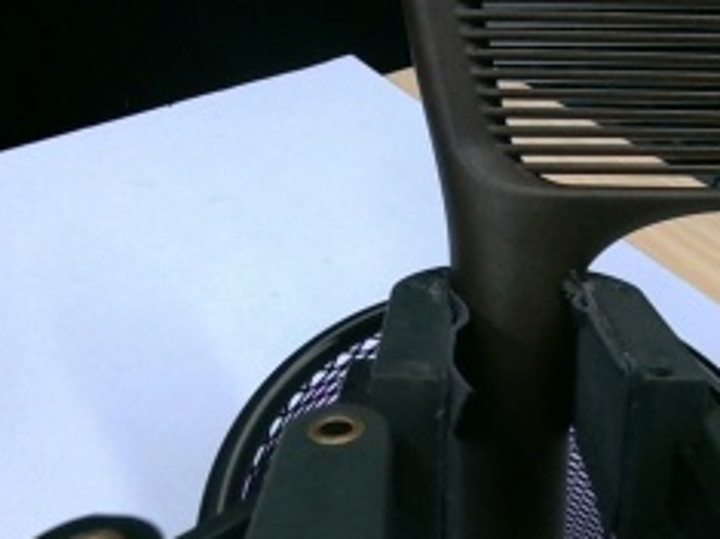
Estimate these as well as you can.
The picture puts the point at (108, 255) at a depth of 30 centimetres.
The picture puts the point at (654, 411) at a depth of 7 centimetres.
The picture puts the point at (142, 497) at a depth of 21 centimetres.
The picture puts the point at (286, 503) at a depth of 6 centimetres.
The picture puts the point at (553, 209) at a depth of 9 centimetres.
